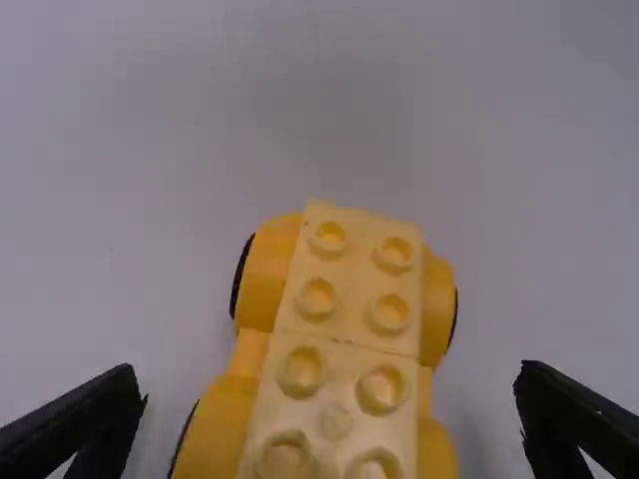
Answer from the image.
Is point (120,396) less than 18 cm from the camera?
yes
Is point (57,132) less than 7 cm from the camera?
no
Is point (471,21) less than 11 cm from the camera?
no
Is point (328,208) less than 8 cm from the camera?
no
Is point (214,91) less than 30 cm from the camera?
yes
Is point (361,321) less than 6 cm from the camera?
no
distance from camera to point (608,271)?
15.6 cm
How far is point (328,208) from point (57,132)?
13.2 cm
